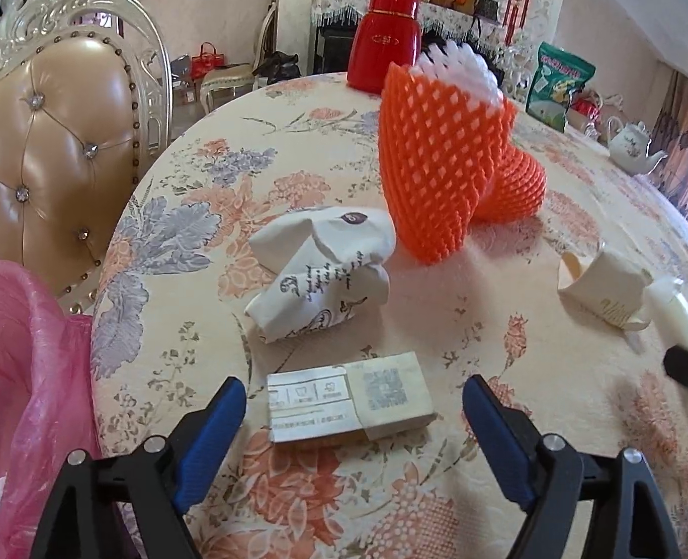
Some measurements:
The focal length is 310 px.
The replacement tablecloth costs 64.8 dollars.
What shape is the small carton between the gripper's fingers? A rectangular box.
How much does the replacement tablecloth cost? 64.8 dollars
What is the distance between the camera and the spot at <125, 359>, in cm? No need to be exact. Around 13 centimeters.
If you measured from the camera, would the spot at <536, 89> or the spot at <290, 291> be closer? The spot at <290, 291>.
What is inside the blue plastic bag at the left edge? The bag is pink, and its contents aren't visible.
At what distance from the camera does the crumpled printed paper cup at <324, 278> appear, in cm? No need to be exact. Around 13 centimeters.
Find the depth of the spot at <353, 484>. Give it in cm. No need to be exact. Around 11 centimeters.
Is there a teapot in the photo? Yes, a white one.
